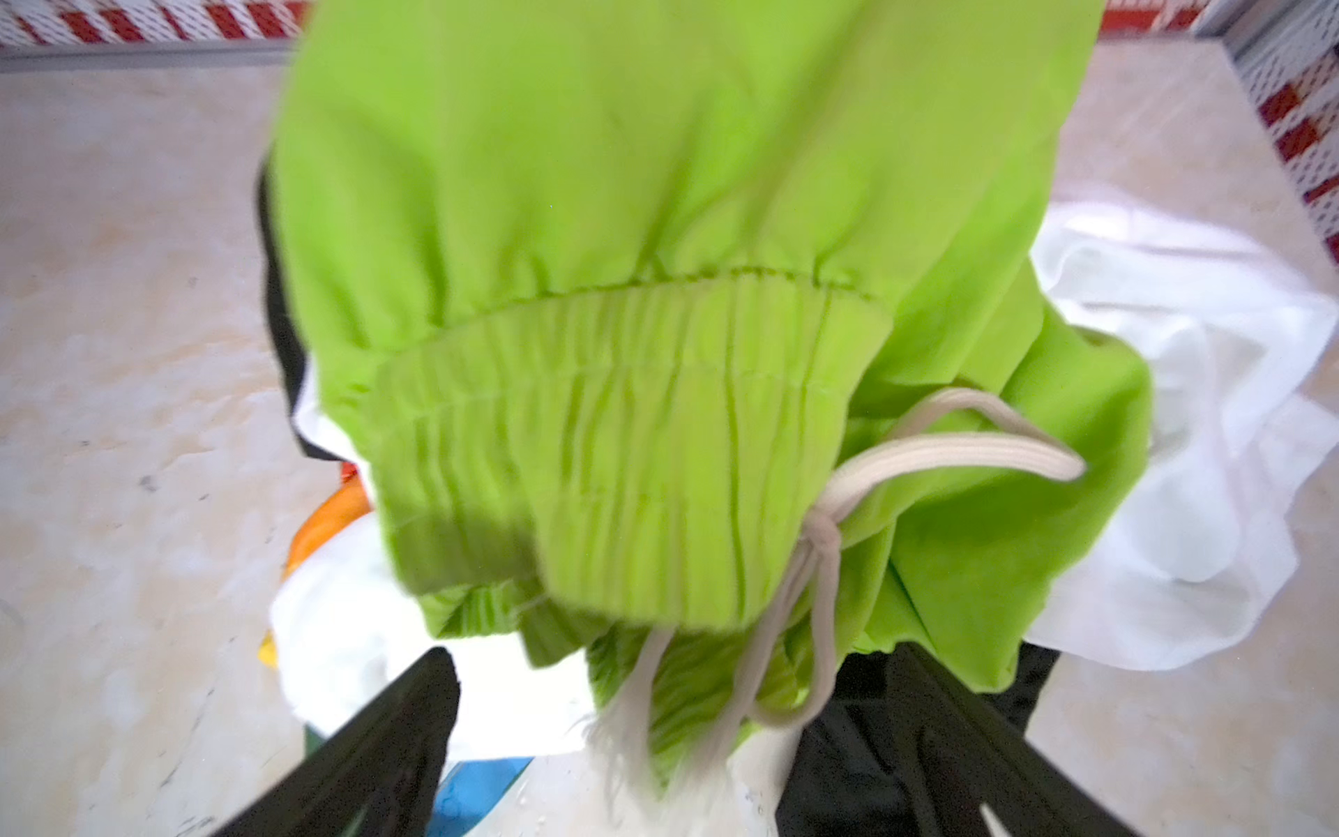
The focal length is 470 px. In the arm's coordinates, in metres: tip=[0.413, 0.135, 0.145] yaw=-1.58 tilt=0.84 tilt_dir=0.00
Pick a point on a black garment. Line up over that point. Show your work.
Black garment: at (844, 794)
Where the gripper would land: (674, 638)
Offset right in the picture ≈ 0.067 m
Offset up in the picture ≈ -0.053 m
Picture right, in the arm's axes = (cos(yaw), sin(yaw)) = (cos(-1.58), sin(-1.58)) = (-0.009, -1.000)
Picture up, in the arm's axes = (-sin(yaw), cos(yaw)) = (1.000, -0.009)
Move = offset right × picture right + offset up × picture up = 0.067 × (-0.009, -1.000) + (-0.053) × (1.000, -0.009) = (-0.054, -0.067) m
New position = tip + move = (0.413, 0.135) + (-0.054, -0.067) = (0.359, 0.068) m
Length of the move = √((-0.054)² + (-0.067)²) = 0.086 m
Lined up already (within 0.02 m)? 0.086 ≥ 0.02, so no
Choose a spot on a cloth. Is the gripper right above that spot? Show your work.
Cloth: at (1151, 277)
Where the gripper would land: (674, 638)
Offset right in the picture ≈ 0.180 m
Offset up in the picture ≈ 0.119 m
Picture right, in the arm's axes = (cos(yaw), sin(yaw)) = (cos(-1.58), sin(-1.58)) = (-0.009, -1.000)
Picture up, in the arm's axes = (-sin(yaw), cos(yaw)) = (1.000, -0.009)
Move = offset right × picture right + offset up × picture up = 0.180 × (-0.009, -1.000) + 0.119 × (1.000, -0.009) = (0.117, -0.181) m
New position = tip + move = (0.413, 0.135) + (0.117, -0.181) = (0.530, -0.046) m
Length of the move = √(0.117² + (-0.181)²) = 0.216 m
Lined up (within 0.02 m)? 0.216 ≥ 0.02, so no
